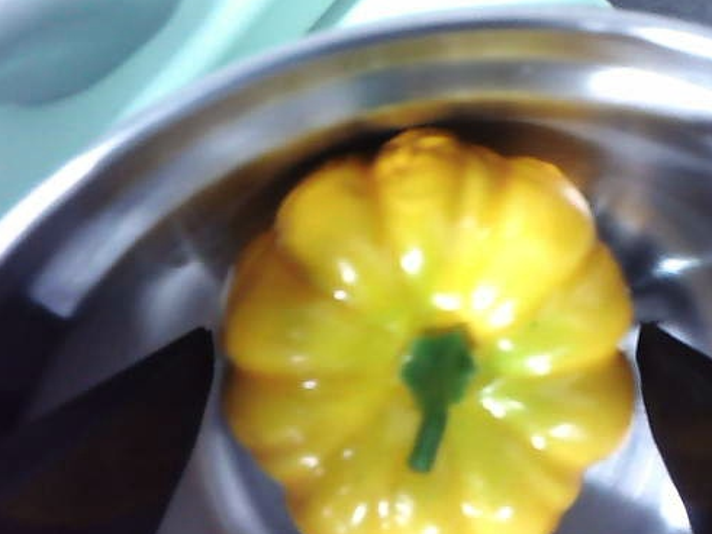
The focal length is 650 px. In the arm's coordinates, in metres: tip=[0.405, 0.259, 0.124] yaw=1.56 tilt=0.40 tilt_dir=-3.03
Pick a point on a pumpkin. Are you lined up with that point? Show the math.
Pumpkin: pixel (435, 412)
Spot straight below the gripper: (430, 348)
Offset right in the image: about 0.001 m
Offset up in the image: about -0.005 m
Image right, in the arm's axes = (cos(yaw), sin(yaw)) = (cos(1.56), sin(1.56)) = (0.011, 1.000)
Image up, in the arm's axes = (-sin(yaw), cos(yaw)) = (-1.000, 0.011)
Move = offset right * image right + offset up * image up = 0.001 * (0.011, 1.000) + (-0.005) * (-1.000, 0.011) = (0.005, 0.001) m
Target = tip + move = (0.405, 0.259) + (0.005, 0.001) = (0.410, 0.260) m
Distance to move = sqrt(0.005^2 + 0.001^2) = 0.005 m
Lined up (within 0.02 m)? 0.005 < 0.02, so yes
